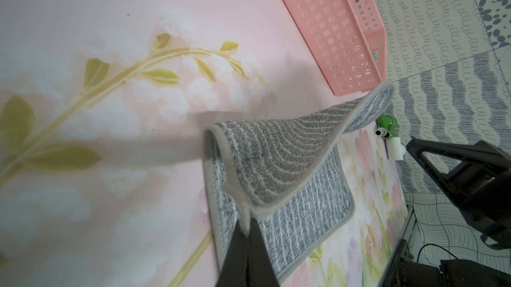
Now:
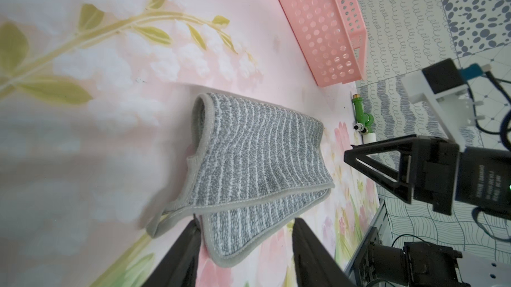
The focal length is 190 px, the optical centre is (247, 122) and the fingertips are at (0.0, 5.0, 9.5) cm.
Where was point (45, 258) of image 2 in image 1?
out of view
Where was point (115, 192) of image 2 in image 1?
[128, 254]
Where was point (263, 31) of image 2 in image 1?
[274, 48]
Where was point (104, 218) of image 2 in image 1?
[118, 285]
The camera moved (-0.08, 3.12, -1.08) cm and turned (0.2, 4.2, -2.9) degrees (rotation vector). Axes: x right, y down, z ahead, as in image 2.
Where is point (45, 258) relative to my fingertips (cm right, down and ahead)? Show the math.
Same point in image 1: out of view, so can't triangulate
Depth ≈ 9.6 cm
Right of the camera ≈ -10.3 cm
Down from the camera ≈ 6.5 cm
Offset = (right, down, depth) − fingertips = (-10.3, 6.5, 9.6) − (0.0, 5.0, 9.5) = (-10.3, 1.5, 0.1) cm
Between the fingers? no
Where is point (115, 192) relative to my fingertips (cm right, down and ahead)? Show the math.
Same point in image 1: (128, 254)
Lens distortion: small
Without the rotation = (128, 254) rotated by (-0.2, -4.2, 2.9) degrees = (100, 255)
Shift in y = 255 − 192 = 63 px
Pixels from centre = 255 − 122 = 133 px
Depth = (focal length × move down − pixels from centre × move ahead) ÷ shift = (190 × 3.12 − 133 × (-1.08)) ÷ 63 = (592.8 − (-143.64)) ÷ 63 = 736.44 ÷ 63 = 11.7 cm
Right of the camera ≈ -8.2 cm
Down from the camera ≈ 4.1 cm
Offset = (right, down, depth) − fingertips = (-8.2, 4.1, 11.7) − (0.0, 5.0, 9.5) = (-8.2, -0.9, 2.2) cm
Between the fingers? no
